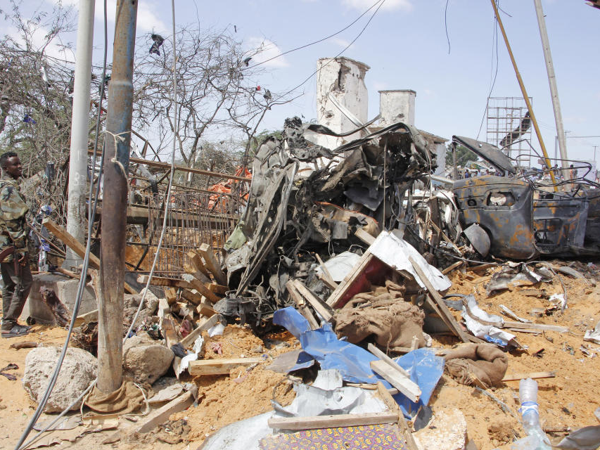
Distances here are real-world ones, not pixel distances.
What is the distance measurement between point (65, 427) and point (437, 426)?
2.97 metres

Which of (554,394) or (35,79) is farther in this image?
(35,79)

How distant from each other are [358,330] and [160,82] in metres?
10.6

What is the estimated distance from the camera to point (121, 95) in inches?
125

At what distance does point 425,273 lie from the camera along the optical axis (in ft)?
18.1

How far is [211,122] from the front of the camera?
13.4 meters

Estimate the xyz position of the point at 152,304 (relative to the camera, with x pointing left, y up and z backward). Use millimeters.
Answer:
(1875, -1013, -5286)

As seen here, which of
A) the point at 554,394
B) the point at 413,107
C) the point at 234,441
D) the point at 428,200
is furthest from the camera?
the point at 413,107

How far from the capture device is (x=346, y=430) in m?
3.00

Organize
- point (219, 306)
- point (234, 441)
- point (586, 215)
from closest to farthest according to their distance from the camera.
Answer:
point (234, 441) → point (219, 306) → point (586, 215)

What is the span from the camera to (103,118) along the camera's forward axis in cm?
997

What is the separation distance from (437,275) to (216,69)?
10.3m

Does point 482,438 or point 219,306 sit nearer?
point 482,438

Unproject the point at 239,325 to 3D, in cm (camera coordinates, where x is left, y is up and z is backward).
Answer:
(76, -126, -526)

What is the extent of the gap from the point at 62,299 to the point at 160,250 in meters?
1.58

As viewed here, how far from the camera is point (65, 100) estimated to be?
30.2ft

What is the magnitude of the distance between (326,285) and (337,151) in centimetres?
206

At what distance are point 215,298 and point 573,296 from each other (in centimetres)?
576

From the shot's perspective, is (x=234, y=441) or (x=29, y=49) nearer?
(x=234, y=441)

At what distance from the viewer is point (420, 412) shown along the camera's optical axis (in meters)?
3.52

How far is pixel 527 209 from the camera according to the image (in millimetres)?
8314

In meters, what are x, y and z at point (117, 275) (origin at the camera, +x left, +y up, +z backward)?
(1.44, -0.40, -3.28)

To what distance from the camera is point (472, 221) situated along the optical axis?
359 inches
